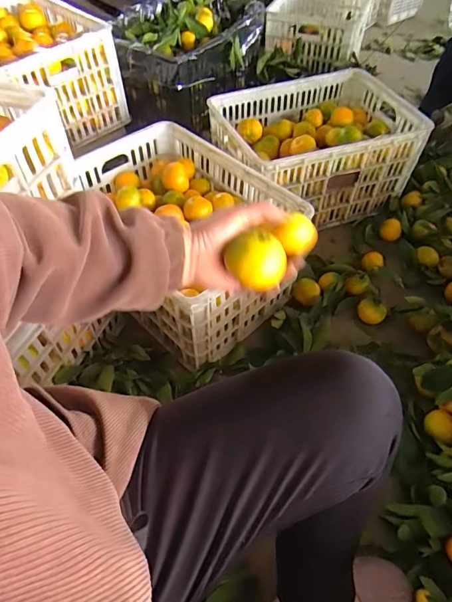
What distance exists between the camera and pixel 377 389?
1.216ft

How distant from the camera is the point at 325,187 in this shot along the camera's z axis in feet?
3.191

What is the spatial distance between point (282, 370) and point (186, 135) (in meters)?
0.723

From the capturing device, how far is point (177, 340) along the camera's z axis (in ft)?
2.607

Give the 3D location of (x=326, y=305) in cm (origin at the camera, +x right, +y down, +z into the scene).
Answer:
(22.6, 1.0, 90.5)

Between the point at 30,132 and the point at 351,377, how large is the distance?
1.645 feet

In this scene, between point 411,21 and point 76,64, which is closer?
point 76,64

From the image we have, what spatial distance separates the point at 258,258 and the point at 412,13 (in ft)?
6.447

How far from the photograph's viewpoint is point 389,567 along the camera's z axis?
1.997ft

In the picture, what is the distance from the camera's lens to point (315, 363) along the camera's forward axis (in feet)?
1.299

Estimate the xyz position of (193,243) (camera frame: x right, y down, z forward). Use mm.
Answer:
(-32, -58, 402)

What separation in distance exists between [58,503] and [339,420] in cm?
24.7

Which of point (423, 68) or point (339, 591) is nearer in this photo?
point (339, 591)

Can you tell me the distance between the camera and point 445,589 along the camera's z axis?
0.599m

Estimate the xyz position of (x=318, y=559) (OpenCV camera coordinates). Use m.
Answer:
(0.117, 0.327, 0.507)

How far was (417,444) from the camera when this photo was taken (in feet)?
2.357

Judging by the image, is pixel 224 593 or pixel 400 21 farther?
pixel 400 21

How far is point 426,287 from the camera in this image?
0.947 m

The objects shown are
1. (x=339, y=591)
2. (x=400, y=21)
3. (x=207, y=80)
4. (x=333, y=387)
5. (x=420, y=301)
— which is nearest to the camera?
(x=333, y=387)

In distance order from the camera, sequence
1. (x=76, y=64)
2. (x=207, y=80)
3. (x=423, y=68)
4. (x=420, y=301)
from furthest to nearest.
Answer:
(x=423, y=68)
(x=207, y=80)
(x=76, y=64)
(x=420, y=301)

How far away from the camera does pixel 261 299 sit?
33.40 inches

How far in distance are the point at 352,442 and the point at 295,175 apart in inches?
27.17

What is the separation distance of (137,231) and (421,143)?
2.822ft
